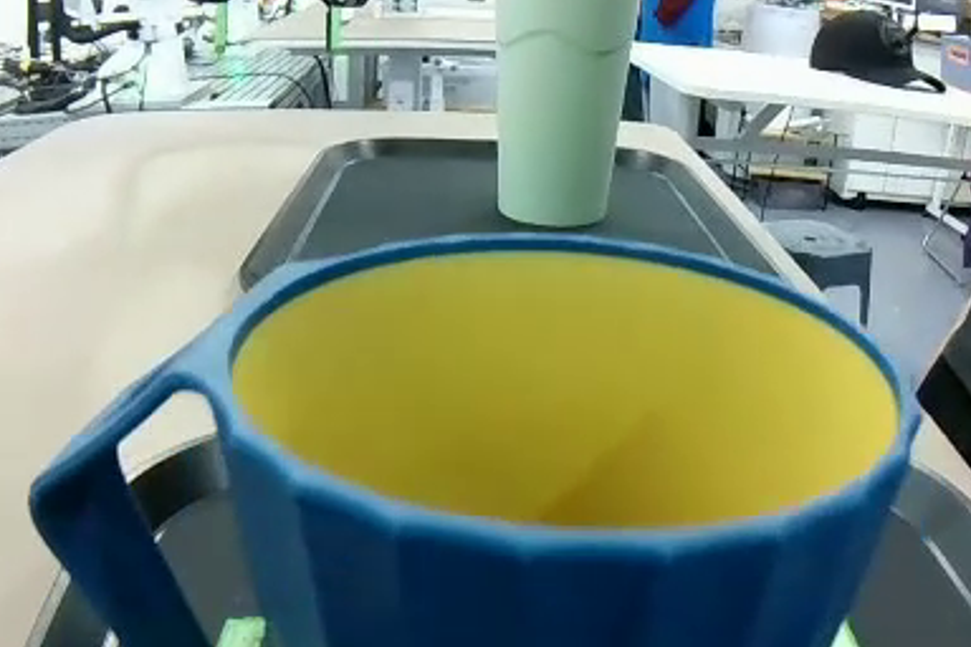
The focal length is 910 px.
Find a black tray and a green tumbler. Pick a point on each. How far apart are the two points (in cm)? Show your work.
Black tray: at (372, 190), depth ≈ 58.5 cm
Green tumbler: at (565, 6), depth ≈ 46.8 cm
Offset across the image ≈ 14.8 cm
Depth offset = 58.5 − 46.8 = 11.7 cm
Straight-line distance = √(offset across the image² + depth offset²) = √(14.8² + 11.7²) = 18.9 cm
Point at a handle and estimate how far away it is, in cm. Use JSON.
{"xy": [82, 504], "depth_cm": 11.4}
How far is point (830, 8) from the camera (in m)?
3.78
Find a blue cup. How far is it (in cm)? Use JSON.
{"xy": [509, 562], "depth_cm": 7.3}
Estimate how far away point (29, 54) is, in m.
1.93
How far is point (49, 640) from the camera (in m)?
0.19
